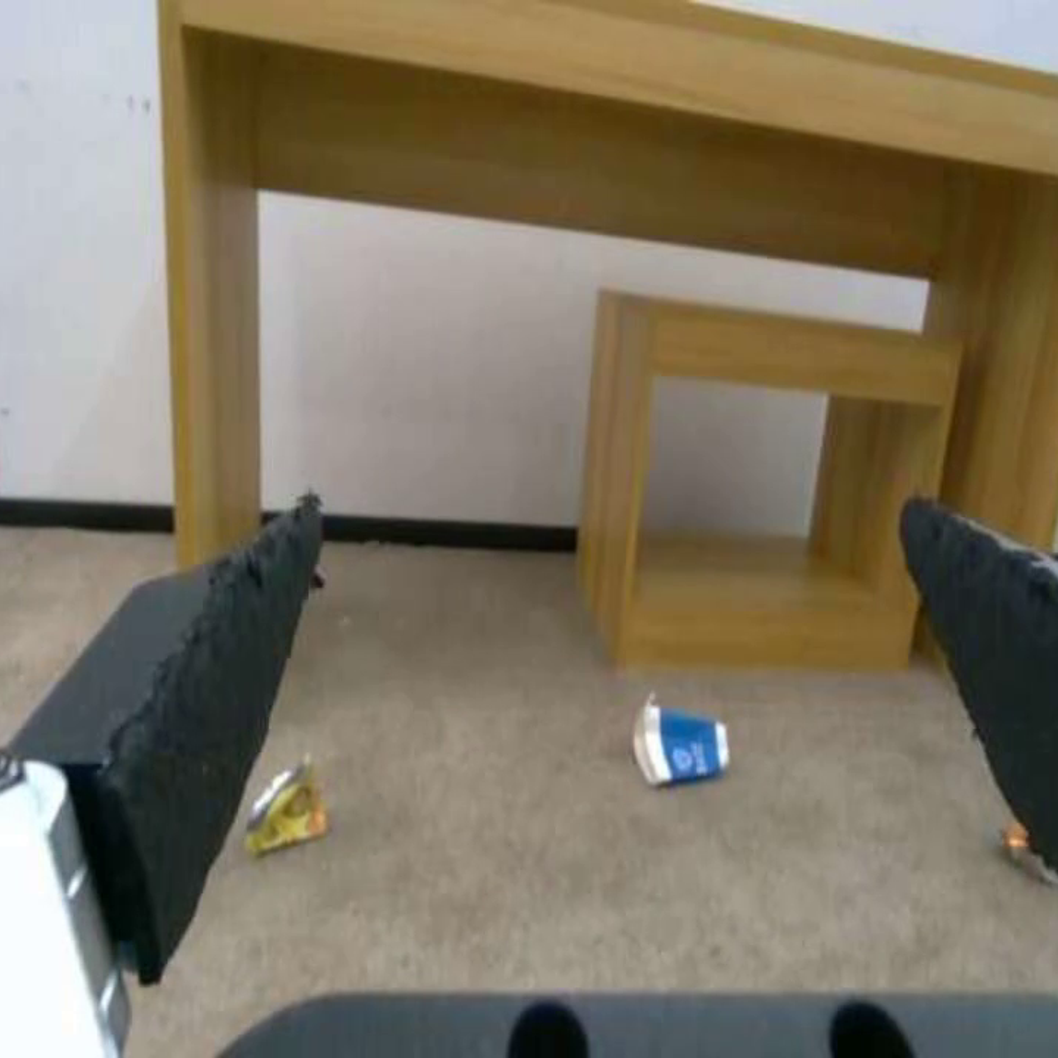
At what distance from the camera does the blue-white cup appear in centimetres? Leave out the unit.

96.3

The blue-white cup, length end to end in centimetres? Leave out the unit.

13.5

